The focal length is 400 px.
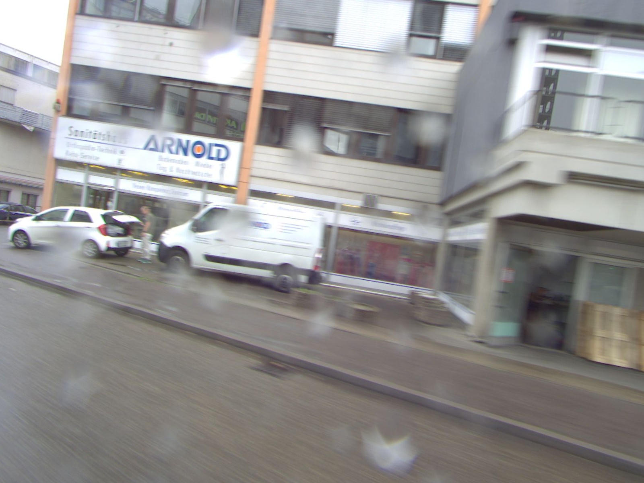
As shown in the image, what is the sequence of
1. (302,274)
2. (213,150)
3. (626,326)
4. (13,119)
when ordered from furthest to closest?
(13,119) > (213,150) > (302,274) > (626,326)

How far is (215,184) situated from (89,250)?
4.60 m

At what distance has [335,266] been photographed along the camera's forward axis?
15487 mm

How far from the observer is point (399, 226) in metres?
14.0

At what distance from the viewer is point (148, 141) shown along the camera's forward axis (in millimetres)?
14816

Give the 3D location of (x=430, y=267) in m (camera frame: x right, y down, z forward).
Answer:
(3.92, 0.89, 14.17)

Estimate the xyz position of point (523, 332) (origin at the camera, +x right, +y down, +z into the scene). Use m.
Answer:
(5.52, 2.41, 10.68)

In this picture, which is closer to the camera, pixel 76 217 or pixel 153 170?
pixel 76 217

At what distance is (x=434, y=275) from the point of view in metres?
14.0

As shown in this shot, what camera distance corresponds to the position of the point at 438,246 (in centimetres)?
1405

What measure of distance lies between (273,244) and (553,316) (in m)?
9.51

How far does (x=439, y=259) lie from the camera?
13.8m

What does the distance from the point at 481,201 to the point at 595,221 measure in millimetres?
3144

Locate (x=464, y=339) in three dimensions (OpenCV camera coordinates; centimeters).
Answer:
(312, 207, 855)

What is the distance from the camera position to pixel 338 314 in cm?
854

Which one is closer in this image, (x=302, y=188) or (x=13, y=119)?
(x=302, y=188)

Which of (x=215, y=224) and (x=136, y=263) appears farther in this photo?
(x=136, y=263)

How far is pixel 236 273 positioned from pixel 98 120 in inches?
347

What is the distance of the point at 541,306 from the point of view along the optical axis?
1396 cm

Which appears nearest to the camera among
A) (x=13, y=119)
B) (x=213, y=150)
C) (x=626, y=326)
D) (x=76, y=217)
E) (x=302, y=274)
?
(x=626, y=326)

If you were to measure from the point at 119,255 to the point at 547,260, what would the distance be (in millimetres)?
15030

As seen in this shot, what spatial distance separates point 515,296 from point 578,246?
6.46ft

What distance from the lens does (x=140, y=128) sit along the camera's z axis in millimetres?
15206
